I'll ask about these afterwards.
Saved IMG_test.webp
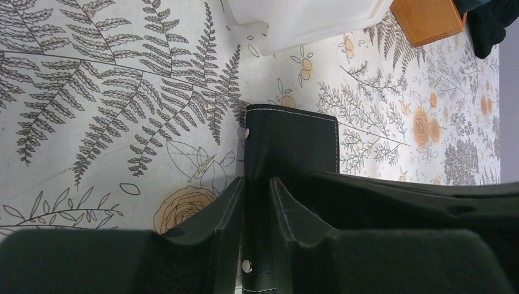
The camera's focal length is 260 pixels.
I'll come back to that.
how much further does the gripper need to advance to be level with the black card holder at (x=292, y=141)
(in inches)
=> 1.0 inches
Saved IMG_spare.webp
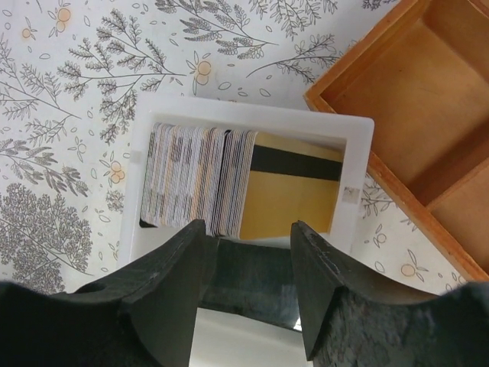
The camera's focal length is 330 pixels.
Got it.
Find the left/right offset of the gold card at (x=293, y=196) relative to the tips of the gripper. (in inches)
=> 0.9 inches to the right
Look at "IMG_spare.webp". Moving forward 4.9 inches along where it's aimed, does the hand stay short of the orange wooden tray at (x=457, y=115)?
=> no
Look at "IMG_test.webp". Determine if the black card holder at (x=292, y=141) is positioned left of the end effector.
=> no
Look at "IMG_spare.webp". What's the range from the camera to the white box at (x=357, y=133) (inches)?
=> 5.7 inches
